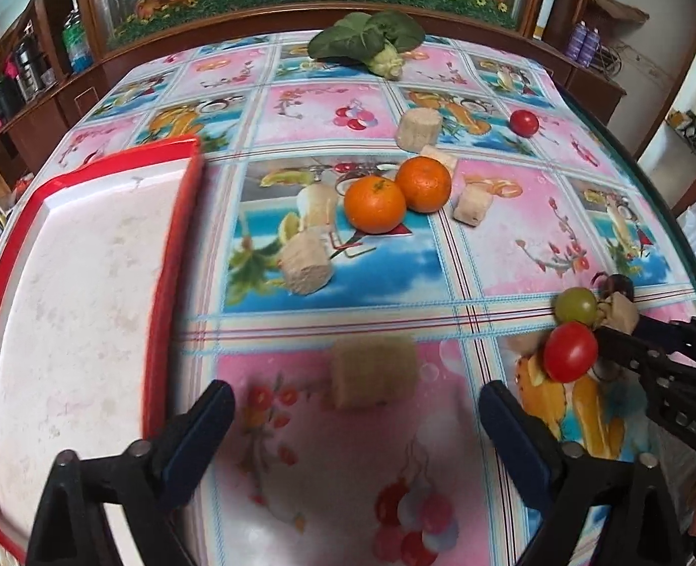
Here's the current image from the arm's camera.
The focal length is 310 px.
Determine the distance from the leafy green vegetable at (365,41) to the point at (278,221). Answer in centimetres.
26.7 cm
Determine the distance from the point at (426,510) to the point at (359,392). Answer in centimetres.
6.4 cm
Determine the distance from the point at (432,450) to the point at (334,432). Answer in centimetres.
4.5 cm
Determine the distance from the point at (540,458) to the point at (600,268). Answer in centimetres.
19.5 cm
